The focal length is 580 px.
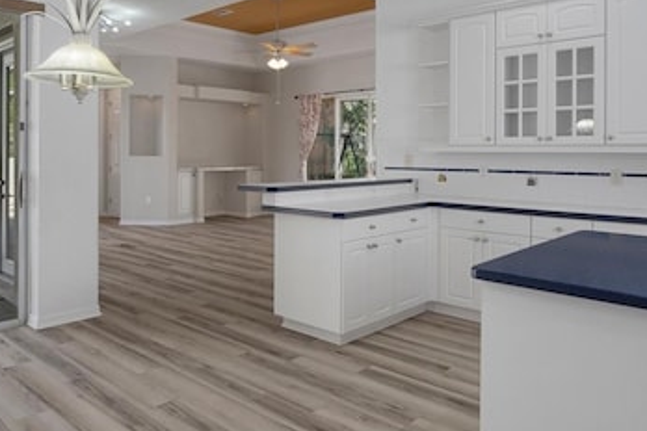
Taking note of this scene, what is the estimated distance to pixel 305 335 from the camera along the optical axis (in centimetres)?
407

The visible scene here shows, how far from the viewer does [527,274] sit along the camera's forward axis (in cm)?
192

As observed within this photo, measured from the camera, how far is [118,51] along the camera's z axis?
8773 millimetres

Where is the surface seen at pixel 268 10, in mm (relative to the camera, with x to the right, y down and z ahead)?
(-775, -2875, 7764)

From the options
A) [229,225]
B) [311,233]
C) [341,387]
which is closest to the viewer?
[341,387]

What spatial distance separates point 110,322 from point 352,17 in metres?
5.89

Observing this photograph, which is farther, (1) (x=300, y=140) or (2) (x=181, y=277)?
(1) (x=300, y=140)

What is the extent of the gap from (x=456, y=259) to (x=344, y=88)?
5.66 meters

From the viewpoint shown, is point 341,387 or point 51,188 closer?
point 341,387

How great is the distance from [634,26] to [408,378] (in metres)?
2.73

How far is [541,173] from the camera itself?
4.66 meters

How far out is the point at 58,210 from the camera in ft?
13.2

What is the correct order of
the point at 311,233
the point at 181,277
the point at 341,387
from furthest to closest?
1. the point at 181,277
2. the point at 311,233
3. the point at 341,387

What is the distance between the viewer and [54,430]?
264 cm

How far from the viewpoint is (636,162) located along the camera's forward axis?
4258 millimetres

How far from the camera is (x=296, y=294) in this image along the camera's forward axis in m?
4.06

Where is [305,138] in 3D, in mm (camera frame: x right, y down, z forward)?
(-342, -1404, 10261)

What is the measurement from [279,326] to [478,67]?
8.26ft

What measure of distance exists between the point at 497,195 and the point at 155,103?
6504 millimetres

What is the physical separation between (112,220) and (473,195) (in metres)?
7.14

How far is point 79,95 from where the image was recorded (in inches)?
92.3

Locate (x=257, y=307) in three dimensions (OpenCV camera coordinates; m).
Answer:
(-0.55, 0.73, 4.72)

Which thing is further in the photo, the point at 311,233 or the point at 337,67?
the point at 337,67
